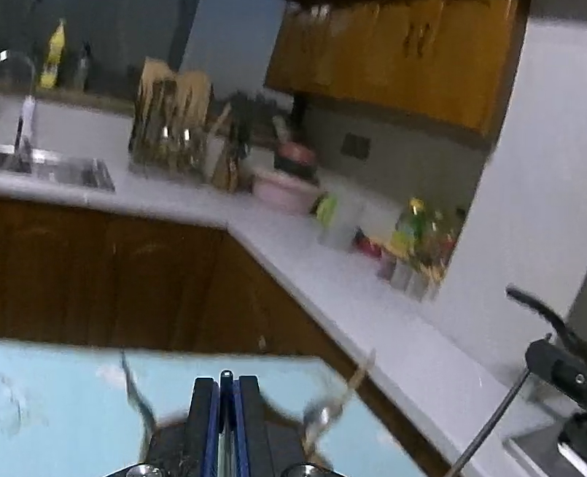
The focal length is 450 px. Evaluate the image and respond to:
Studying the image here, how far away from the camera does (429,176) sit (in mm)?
1446

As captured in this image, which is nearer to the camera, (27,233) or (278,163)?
(27,233)

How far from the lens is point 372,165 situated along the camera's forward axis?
1.699 meters

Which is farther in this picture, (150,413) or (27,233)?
(27,233)

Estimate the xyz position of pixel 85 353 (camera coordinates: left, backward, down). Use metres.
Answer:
(0.289, -0.568, 0.160)

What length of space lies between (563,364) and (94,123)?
5.631 ft

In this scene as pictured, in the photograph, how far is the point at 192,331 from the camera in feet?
4.817

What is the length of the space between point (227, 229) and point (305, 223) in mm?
410

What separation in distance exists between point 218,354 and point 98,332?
397 mm

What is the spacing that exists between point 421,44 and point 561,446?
1023 millimetres

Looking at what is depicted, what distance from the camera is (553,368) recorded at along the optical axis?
21.2 centimetres

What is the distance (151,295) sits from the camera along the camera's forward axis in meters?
1.348

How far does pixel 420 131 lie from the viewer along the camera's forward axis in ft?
4.952

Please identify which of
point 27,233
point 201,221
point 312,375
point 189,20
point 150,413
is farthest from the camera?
point 189,20

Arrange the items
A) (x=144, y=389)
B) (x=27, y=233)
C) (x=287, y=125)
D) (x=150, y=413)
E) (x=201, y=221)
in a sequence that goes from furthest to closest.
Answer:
(x=287, y=125), (x=201, y=221), (x=27, y=233), (x=144, y=389), (x=150, y=413)

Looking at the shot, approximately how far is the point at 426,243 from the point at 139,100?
1089mm

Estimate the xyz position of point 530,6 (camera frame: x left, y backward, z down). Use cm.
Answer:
(-60.1, -88.6, -56.9)

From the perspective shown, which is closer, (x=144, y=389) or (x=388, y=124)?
(x=144, y=389)

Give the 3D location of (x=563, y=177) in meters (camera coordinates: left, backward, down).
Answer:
(-0.567, -0.812, -0.135)

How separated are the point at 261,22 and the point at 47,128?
1.059 meters

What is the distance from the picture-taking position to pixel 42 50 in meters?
1.502

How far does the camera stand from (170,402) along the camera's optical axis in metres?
0.542

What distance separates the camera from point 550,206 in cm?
83.0
